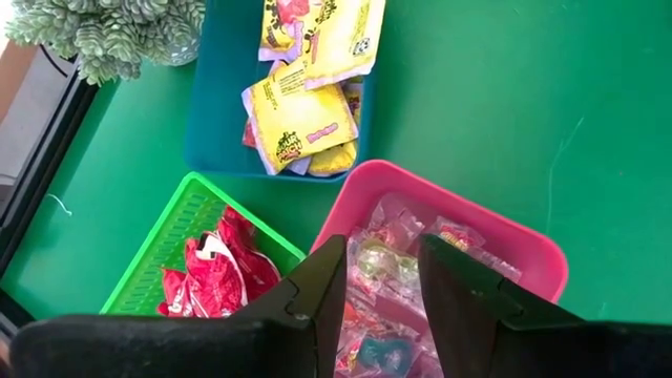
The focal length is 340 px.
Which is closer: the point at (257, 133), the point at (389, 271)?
the point at (389, 271)
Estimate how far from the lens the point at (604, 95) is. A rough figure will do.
0.23 meters
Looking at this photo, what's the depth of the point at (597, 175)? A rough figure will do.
0.23 meters
